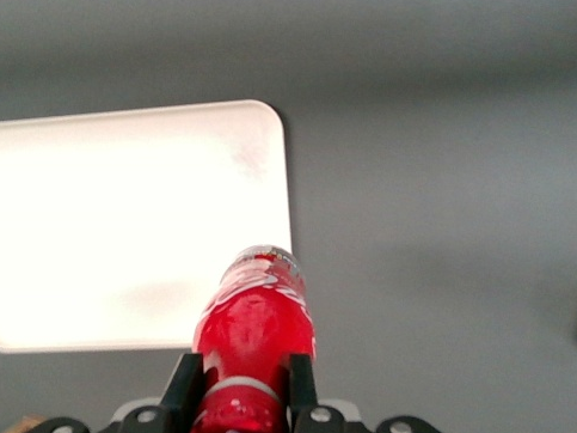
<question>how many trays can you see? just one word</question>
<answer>one</answer>
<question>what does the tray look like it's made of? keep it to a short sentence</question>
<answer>it looks like it's made of smooth plastic.</answer>
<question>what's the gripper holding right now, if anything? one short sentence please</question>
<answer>it's holding a red bottle with white lettering.</answer>
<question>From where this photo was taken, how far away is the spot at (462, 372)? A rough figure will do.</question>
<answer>Approx. 51 centimeters.</answer>
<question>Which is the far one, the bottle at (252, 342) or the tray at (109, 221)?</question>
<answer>The tray.</answer>
